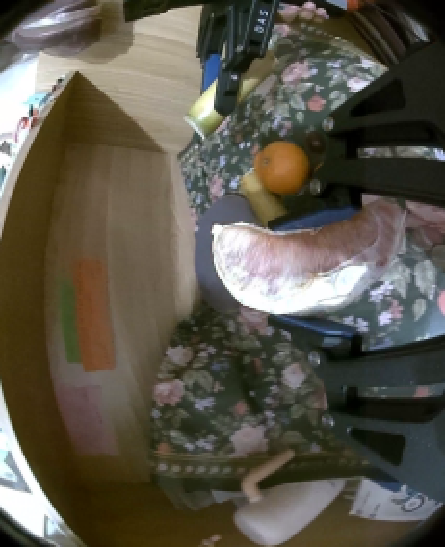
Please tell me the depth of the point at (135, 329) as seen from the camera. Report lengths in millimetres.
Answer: The z-distance from the camera to the point at (135, 329) is 366 millimeters.
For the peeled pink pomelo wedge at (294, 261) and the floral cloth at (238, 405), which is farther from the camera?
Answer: Of the peeled pink pomelo wedge at (294, 261) and the floral cloth at (238, 405), the more remote from the camera is the floral cloth.
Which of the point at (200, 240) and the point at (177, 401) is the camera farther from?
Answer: Between the point at (200, 240) and the point at (177, 401), the one lying at greater depth is the point at (200, 240).
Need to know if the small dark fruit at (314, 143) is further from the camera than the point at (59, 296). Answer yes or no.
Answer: no
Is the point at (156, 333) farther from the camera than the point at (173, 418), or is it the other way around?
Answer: Comparing how far the point at (156, 333) and the point at (173, 418) are from the camera, the farther is the point at (156, 333).
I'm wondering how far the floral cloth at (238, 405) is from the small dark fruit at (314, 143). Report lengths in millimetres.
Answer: The straight-line distance between the small dark fruit at (314, 143) and the floral cloth at (238, 405) is 361 millimeters.
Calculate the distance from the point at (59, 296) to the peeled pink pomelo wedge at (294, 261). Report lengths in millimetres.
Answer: As the crow flies, the point at (59, 296) to the peeled pink pomelo wedge at (294, 261) is 383 millimeters.
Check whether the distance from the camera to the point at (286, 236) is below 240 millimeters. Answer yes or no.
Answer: yes
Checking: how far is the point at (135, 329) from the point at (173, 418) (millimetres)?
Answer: Straight-line distance, the point at (135, 329) to the point at (173, 418): 183 millimeters.
